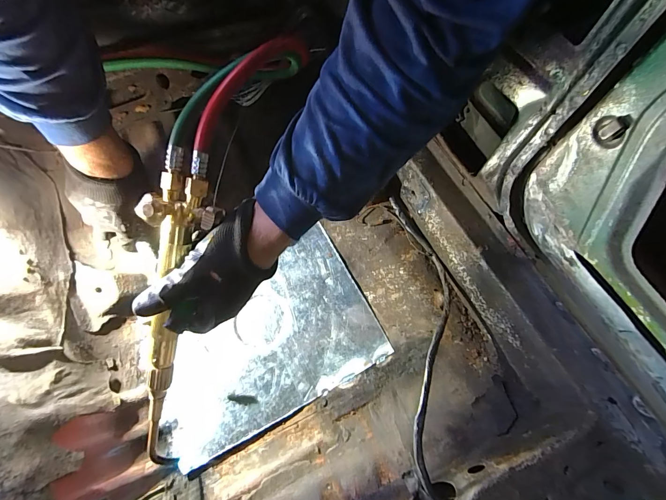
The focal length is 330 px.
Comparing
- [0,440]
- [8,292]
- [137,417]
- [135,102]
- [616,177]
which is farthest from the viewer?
[135,102]

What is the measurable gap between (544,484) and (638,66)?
1.172 ft

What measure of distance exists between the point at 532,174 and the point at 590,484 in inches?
12.00

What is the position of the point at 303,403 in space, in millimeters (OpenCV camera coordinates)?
(-41, 214, 465)

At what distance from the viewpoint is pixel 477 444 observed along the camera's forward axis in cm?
39.0

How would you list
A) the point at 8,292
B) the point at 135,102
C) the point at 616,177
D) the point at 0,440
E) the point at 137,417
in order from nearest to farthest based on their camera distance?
1. the point at 616,177
2. the point at 0,440
3. the point at 8,292
4. the point at 137,417
5. the point at 135,102

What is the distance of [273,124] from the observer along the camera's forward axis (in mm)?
583

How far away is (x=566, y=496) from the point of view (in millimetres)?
314

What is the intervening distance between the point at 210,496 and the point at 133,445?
0.376ft

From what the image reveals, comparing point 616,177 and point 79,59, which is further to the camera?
point 79,59

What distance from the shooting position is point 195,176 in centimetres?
30.9

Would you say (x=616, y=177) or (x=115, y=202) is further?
(x=115, y=202)

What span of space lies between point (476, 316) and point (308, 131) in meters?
0.340

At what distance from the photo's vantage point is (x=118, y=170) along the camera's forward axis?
0.407m

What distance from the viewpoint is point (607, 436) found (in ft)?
1.089

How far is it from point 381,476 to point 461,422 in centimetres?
11.6

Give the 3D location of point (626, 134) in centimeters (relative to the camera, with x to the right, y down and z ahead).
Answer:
(21.1, -8.3, 23.8)

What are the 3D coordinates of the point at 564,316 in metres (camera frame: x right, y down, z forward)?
(0.262, 0.075, 0.376)

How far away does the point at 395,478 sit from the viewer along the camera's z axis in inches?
15.41

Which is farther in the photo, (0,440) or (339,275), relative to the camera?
(339,275)

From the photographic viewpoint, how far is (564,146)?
0.946 feet

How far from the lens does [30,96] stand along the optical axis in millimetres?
314

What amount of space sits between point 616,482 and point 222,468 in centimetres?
43.5
